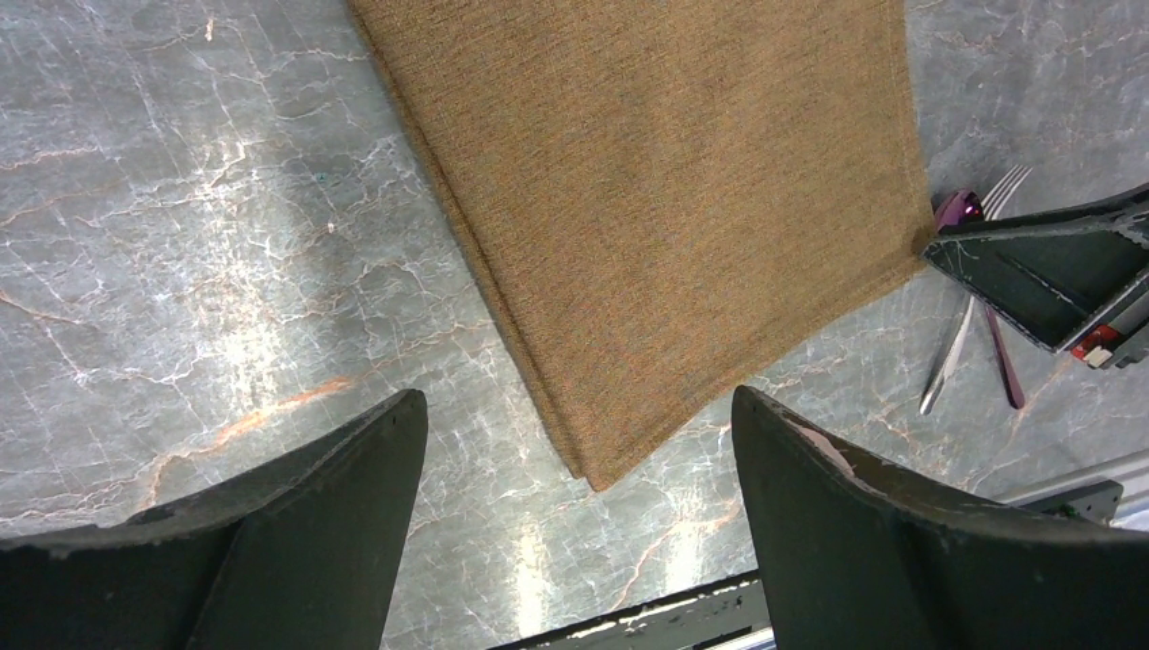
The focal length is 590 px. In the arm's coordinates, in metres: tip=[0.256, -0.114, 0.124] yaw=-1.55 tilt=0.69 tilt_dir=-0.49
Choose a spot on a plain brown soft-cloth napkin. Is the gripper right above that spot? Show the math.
Plain brown soft-cloth napkin: at (664, 141)
Where the gripper would land: (477, 298)
Gap right in the image: about 0.086 m
Gap up in the image: about 0.065 m
Image right, in the arm's axes = (cos(yaw), sin(yaw)) = (cos(-1.55), sin(-1.55)) = (0.021, -1.000)
Image up, in the arm's axes = (-sin(yaw), cos(yaw)) = (1.000, 0.021)
Move = gap right * image right + gap up * image up = 0.086 * (0.021, -1.000) + 0.065 * (1.000, 0.021) = (0.067, -0.085) m
Target = tip + move = (0.256, -0.114) + (0.067, -0.085) = (0.323, -0.199) m
Length of the move = sqrt(0.067^2 + (-0.085)^2) = 0.108 m
Lined up (within 0.02 m)? 0.108 >= 0.02, so no
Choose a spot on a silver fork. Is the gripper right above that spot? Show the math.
Silver fork: at (1015, 176)
Where the gripper would land: (477, 298)
Gap right in the image: about 0.339 m
Gap up in the image: about 0.045 m
Image right, in the arm's axes = (cos(yaw), sin(yaw)) = (cos(-1.55), sin(-1.55)) = (0.021, -1.000)
Image up, in the arm's axes = (-sin(yaw), cos(yaw)) = (1.000, 0.021)
Move = gap right * image right + gap up * image up = 0.339 * (0.021, -1.000) + 0.045 * (1.000, 0.021) = (0.052, -0.338) m
Target = tip + move = (0.256, -0.114) + (0.052, -0.338) = (0.308, -0.452) m
Length of the move = sqrt(0.052^2 + (-0.338)^2) = 0.342 m
Lined up (within 0.02 m)? 0.342 >= 0.02, so no
